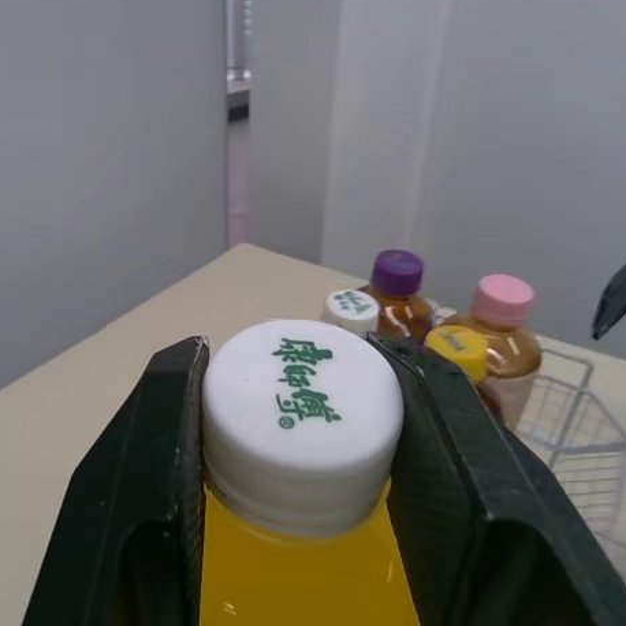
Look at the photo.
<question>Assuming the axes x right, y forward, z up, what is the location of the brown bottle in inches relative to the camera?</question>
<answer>(4.1, 13.2, -0.4)</answer>
